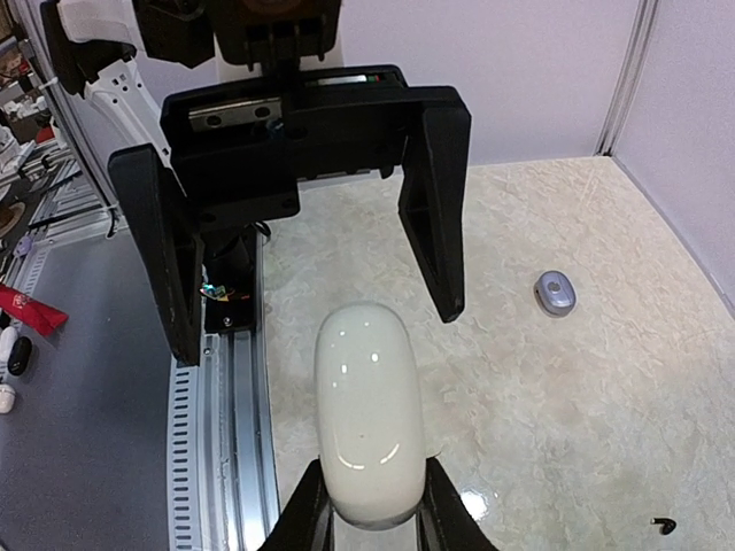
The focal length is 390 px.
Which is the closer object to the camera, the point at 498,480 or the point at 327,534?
the point at 327,534

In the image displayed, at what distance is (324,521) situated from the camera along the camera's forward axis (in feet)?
0.25

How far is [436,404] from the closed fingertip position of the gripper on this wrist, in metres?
0.34

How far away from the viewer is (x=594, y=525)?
0.30 metres

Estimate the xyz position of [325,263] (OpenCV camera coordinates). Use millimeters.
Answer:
(-60, -14, 544)

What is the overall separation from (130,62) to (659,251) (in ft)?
2.65

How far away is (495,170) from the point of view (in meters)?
0.67

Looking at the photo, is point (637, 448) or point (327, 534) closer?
point (327, 534)

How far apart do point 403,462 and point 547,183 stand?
0.68 metres

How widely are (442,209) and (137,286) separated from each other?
0.55 meters

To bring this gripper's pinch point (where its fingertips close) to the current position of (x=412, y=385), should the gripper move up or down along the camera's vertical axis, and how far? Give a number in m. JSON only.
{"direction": "up", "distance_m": 0.030}

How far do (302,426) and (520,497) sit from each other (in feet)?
0.80

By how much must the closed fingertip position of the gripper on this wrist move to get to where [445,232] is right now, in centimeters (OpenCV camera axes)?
(2.5, -6.7, 3.9)

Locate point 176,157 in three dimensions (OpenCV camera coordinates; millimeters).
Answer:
(-80, -48, 145)

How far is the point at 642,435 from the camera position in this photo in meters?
0.36

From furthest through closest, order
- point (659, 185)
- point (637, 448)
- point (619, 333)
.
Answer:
point (659, 185) > point (619, 333) > point (637, 448)

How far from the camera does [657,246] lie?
54.0 centimetres

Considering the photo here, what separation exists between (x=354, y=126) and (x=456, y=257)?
6.3 centimetres

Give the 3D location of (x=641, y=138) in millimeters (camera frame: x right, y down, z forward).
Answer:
(552, -275, 629)

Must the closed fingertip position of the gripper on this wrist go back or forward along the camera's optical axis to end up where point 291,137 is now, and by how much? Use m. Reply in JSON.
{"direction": "forward", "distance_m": 0.046}

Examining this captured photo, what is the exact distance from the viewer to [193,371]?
44.1 cm

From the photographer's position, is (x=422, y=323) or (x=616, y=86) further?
(x=616, y=86)

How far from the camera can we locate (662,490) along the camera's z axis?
1.021 feet

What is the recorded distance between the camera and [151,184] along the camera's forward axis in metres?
0.12

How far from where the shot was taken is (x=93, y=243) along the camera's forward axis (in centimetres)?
59.8

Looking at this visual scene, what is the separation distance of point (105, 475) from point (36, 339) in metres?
0.29

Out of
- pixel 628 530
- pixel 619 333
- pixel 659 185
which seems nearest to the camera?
pixel 628 530
